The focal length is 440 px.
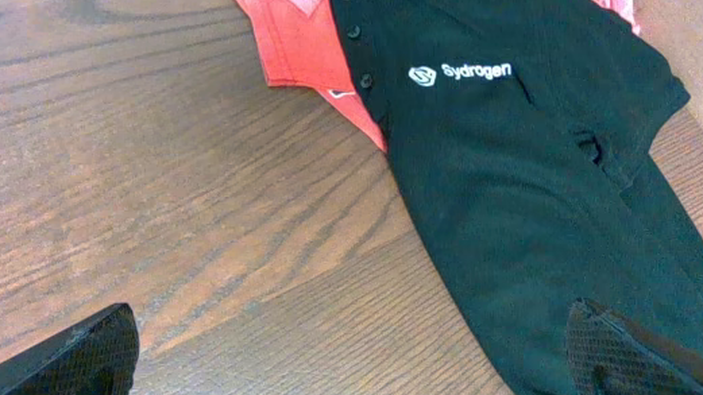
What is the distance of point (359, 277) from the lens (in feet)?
1.046

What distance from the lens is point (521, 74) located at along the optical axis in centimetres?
35.9

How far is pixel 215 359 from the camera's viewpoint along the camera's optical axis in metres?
0.291

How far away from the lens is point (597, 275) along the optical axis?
331 mm

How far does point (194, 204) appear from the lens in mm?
313

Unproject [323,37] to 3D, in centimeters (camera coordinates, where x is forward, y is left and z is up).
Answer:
(35.5, 2.3, 13.2)

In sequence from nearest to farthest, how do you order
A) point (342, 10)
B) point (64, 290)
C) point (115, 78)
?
point (64, 290)
point (115, 78)
point (342, 10)

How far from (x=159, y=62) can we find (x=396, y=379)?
295mm

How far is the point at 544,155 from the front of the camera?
0.342m

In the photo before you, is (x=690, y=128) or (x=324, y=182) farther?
(x=690, y=128)

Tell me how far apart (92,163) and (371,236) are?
8.20 inches

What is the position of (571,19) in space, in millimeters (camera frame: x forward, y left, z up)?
(382, -196, 158)

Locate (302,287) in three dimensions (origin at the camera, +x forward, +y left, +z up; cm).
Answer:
(31.1, 3.4, -6.3)

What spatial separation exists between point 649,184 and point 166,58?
1.345ft

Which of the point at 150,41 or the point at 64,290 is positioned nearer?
the point at 64,290

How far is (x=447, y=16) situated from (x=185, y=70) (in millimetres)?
219

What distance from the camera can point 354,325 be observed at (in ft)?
1.016

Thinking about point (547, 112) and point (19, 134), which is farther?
point (547, 112)

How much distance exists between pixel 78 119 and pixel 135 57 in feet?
0.209

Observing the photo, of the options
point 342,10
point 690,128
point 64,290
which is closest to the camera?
point 64,290

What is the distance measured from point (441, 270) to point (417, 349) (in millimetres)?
59

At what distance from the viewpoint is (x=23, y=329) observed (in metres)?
0.277

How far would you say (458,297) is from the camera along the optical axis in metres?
0.321
